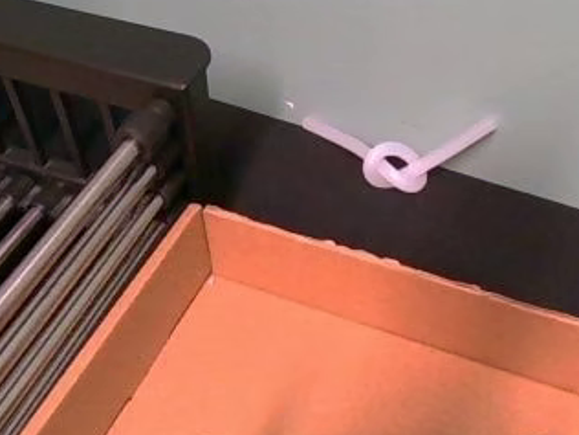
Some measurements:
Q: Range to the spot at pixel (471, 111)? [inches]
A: 12.8
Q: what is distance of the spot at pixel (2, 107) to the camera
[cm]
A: 34.8
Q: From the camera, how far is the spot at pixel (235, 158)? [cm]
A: 36.7
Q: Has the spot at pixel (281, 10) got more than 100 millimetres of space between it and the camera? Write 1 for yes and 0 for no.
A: 1
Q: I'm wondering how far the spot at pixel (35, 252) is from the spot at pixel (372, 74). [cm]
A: 18.2
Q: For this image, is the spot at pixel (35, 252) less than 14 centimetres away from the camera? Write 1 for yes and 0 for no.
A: 0
